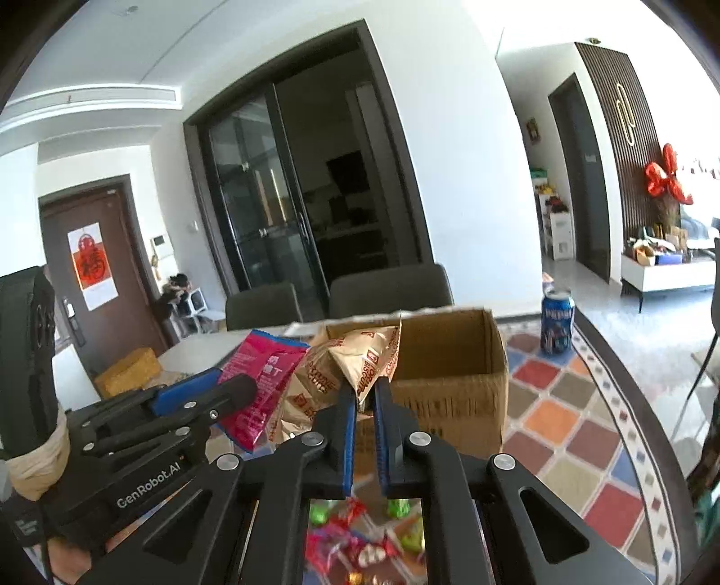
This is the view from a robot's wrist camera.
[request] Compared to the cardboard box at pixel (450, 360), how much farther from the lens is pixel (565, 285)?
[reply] 1.85 metres
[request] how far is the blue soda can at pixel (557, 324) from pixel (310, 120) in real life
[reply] 1.90 metres
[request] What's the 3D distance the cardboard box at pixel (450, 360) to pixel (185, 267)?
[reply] 2.39 metres
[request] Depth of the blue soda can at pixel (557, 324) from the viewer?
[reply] 0.38 metres
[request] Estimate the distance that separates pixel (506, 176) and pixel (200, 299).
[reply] 2.34 metres
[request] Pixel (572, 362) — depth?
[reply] 0.37 metres
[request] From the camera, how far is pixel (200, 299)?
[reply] 2.05 metres
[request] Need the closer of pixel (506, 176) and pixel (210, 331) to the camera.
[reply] pixel (506, 176)
